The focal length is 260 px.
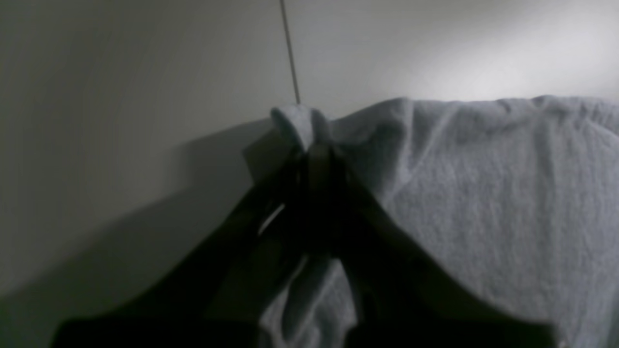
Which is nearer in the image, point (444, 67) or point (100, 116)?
point (100, 116)

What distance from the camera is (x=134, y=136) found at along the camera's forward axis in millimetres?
100

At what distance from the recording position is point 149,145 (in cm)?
10.1

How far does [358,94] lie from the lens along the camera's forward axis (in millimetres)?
130

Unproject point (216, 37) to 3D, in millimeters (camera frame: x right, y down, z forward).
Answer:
(-41, -59, 111)

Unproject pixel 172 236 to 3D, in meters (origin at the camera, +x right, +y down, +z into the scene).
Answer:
(-0.056, 0.024, 0.104)

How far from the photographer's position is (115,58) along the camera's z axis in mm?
100

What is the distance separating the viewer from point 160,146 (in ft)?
0.34

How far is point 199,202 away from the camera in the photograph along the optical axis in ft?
0.35

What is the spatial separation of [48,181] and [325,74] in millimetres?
116

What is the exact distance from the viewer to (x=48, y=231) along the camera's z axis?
3.56 inches

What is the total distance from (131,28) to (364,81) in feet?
0.33

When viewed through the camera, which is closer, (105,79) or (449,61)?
(105,79)

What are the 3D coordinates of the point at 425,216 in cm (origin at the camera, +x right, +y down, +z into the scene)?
(5.7, 2.0, 13.6)

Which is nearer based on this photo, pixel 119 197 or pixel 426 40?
pixel 119 197

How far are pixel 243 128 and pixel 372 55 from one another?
75 mm

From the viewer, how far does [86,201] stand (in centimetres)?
9.4

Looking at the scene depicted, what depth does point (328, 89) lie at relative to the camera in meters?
0.13

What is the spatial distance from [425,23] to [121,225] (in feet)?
0.57

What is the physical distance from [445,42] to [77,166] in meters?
0.18

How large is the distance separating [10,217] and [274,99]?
10.3 centimetres
